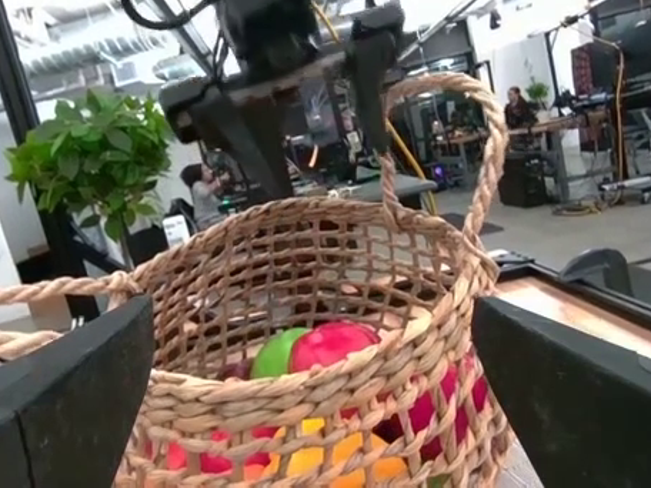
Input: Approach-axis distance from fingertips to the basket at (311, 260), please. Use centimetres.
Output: approx. 33.0 centimetres
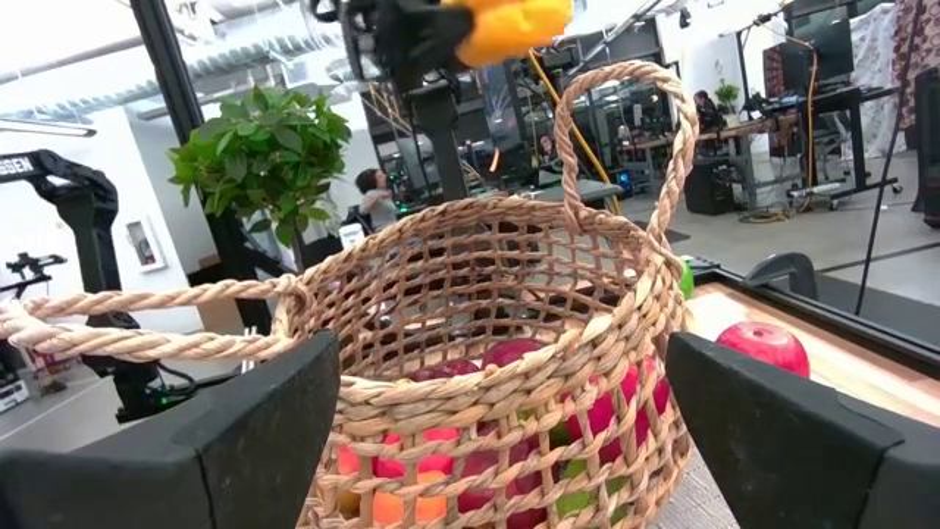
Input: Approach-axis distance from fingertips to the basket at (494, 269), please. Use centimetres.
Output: approx. 35.4 centimetres
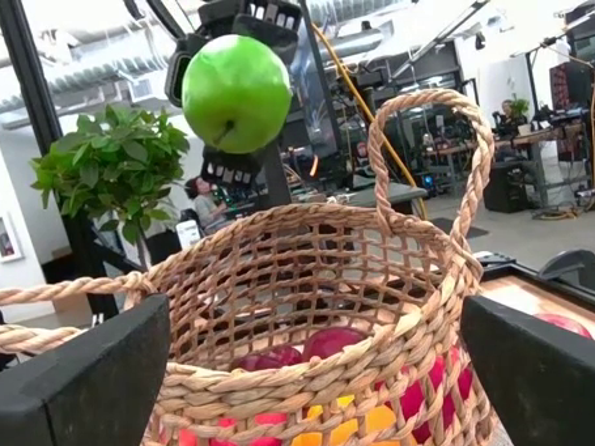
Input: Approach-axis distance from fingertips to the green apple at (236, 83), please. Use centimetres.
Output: approx. 24.2 centimetres
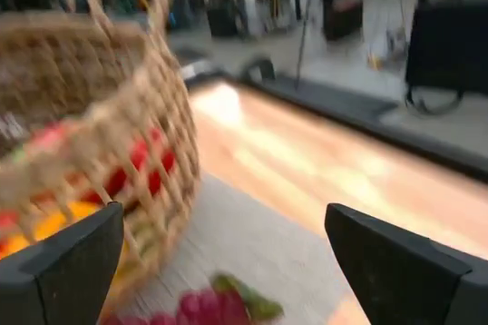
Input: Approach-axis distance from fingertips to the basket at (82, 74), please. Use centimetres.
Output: approx. 28.2 centimetres
